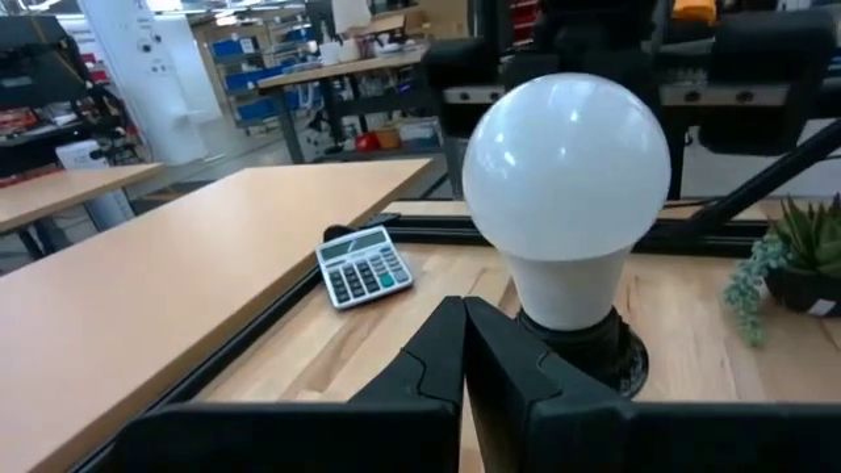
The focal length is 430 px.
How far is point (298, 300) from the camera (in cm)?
63.6
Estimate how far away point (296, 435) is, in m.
0.034
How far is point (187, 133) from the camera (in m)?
5.140
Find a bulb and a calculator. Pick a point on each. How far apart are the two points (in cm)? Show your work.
Bulb: pixel (568, 171), depth ≈ 16.8 cm
Calculator: pixel (363, 267), depth ≈ 64.8 cm
Offset across the image ≈ 16.5 cm
Depth offset = 64.8 - 16.8 = 48.0 cm
Total distance = √(offset across the image² + depth offset²) = √(16.5² + 48.0²) = 50.8 cm
